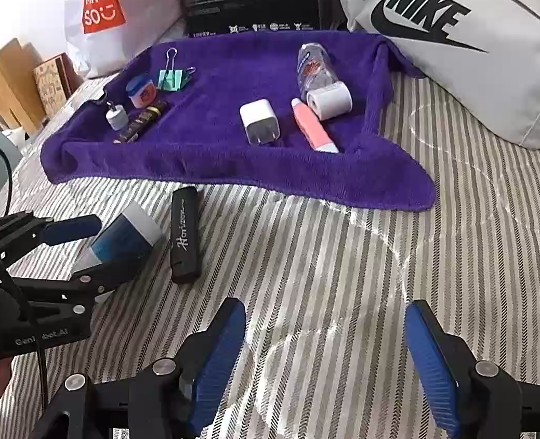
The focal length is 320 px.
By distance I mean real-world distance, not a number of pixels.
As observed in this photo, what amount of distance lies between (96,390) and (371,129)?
0.712ft

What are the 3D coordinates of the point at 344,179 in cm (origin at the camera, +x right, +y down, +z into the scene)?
(4.9, -2.7, 20.6)

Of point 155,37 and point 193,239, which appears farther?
point 155,37

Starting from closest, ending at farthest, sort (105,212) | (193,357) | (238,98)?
(193,357) < (105,212) < (238,98)

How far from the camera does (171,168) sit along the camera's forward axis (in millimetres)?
259

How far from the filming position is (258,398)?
0.162 meters

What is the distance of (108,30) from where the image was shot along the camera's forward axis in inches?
14.74

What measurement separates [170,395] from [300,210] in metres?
0.171

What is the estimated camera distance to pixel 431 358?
79 mm

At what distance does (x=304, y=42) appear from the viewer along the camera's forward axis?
329mm

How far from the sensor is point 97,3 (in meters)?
0.332

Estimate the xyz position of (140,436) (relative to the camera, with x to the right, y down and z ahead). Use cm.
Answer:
(-3.1, 4.6, 5.4)

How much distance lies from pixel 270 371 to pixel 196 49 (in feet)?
1.269

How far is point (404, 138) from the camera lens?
0.821 ft

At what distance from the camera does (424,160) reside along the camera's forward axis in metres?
0.233

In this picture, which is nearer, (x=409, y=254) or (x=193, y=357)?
(x=193, y=357)

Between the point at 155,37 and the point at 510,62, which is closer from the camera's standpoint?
the point at 510,62

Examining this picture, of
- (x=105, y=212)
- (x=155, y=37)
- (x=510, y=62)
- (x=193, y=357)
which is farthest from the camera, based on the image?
(x=155, y=37)

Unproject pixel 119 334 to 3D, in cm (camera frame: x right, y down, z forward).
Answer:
(-11.1, 8.0, 20.2)

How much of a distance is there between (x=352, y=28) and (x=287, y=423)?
1.343ft

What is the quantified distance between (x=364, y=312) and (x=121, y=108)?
1.077 feet

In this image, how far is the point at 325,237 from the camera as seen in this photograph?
0.212 meters

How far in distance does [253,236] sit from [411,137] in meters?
0.158
